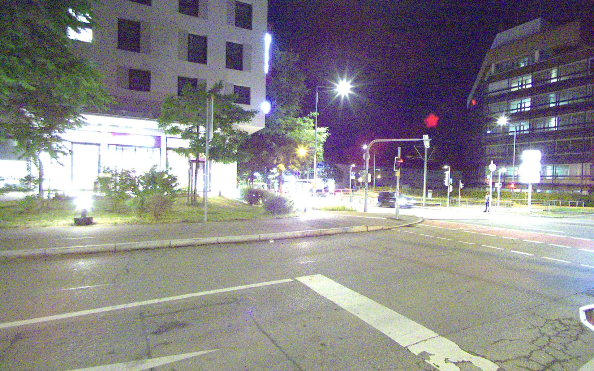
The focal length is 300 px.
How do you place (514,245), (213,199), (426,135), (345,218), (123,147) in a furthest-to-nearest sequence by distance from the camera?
(426,135) → (123,147) → (213,199) → (345,218) → (514,245)

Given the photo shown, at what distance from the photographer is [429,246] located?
7583 mm

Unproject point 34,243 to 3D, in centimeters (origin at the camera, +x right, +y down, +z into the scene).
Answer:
(-509, 103, 586)

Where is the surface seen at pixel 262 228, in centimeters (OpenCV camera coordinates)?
(-104, 111, 858)

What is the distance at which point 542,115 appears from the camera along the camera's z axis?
167 ft

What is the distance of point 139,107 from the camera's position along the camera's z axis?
18.9 m

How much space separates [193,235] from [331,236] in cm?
368

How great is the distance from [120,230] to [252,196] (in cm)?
1022

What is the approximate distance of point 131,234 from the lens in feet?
23.1

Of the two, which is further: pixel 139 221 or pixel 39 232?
pixel 139 221

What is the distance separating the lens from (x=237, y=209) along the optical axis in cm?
1277

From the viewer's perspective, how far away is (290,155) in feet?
101

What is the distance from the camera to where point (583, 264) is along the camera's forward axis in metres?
6.22

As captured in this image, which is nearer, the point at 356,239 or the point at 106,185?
the point at 356,239

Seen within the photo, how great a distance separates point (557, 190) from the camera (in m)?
45.3

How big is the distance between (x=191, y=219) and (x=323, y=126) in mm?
25595

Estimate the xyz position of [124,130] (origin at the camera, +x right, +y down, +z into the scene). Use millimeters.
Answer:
(-10642, -3358, 18545)

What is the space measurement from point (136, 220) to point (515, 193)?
57.1 meters

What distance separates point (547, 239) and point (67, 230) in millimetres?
13075

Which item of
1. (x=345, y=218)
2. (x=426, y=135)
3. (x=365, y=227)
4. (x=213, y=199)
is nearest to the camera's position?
(x=365, y=227)

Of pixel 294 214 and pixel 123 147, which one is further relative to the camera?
pixel 123 147

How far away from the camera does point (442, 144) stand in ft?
123

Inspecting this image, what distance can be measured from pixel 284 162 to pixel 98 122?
69.4 ft
